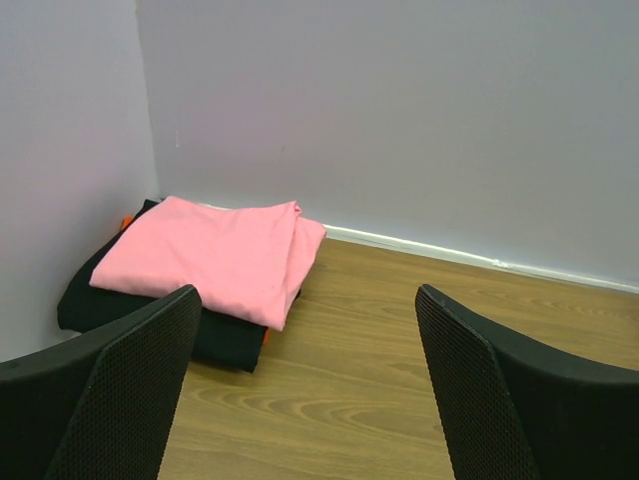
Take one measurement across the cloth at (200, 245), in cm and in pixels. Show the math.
Physical size ≈ 23.4 cm
Edges: (127, 228), (308, 271)
Size in pixels = √((308 − 127)² + (271 − 228)²) = 186 px
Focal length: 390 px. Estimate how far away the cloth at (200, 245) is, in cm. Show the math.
Distance from the camera = focal length × physical size / size in pixels = 390 × 23.4 / 186 = 49.1 cm
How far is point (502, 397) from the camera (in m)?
0.08
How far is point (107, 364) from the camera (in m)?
0.09
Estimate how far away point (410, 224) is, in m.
0.69
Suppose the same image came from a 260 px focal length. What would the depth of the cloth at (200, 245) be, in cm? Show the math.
Distance from the camera = focal length × physical size / size in pixels = 260 × 23.4 / 186 = 32.7 cm
